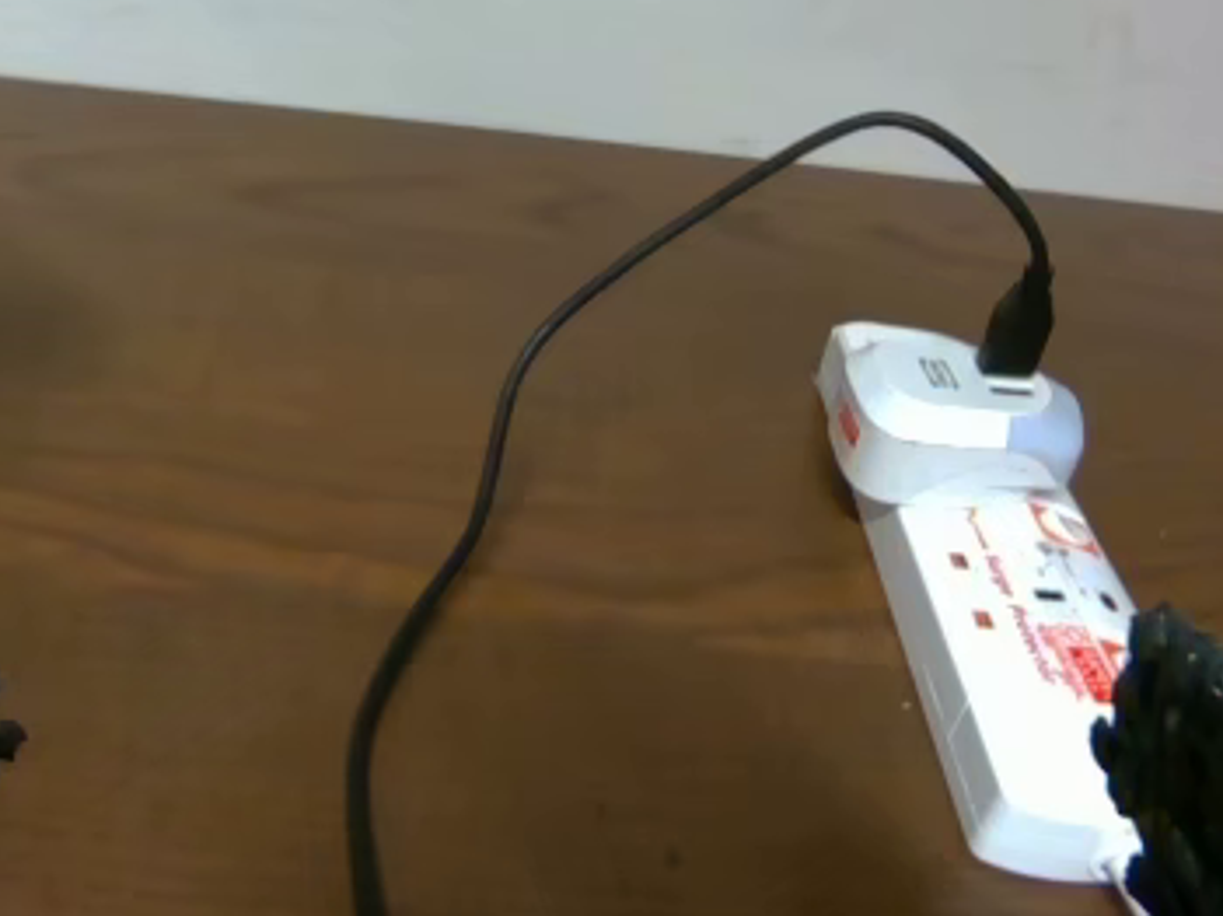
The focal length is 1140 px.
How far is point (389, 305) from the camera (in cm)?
44.9
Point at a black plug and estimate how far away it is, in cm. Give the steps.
Location: (1018, 330)
Edge pixels: (1002, 377), (1040, 264)
Size in the image = sqrt((1040 - 1002)**2 + (377 - 264)**2) = 119 px
Physical size ~ 3.9 cm
Distance from the camera = focal length * physical size / size in the image = 1140 * 3.9 / 119 = 37.4 cm
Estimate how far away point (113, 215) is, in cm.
49.3
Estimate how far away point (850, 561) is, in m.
0.350
